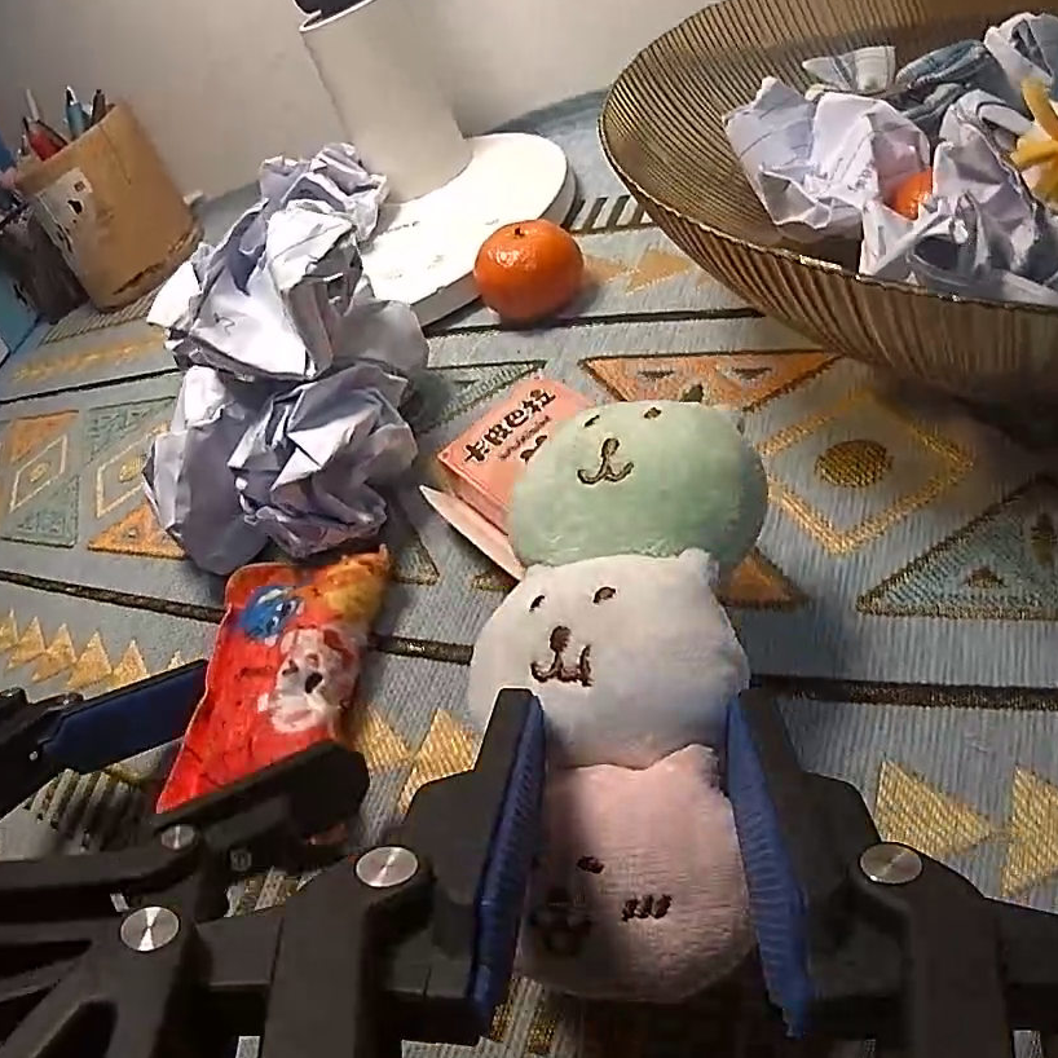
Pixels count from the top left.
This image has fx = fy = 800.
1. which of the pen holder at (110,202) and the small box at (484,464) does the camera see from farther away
The pen holder.
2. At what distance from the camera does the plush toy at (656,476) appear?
5.1 inches.
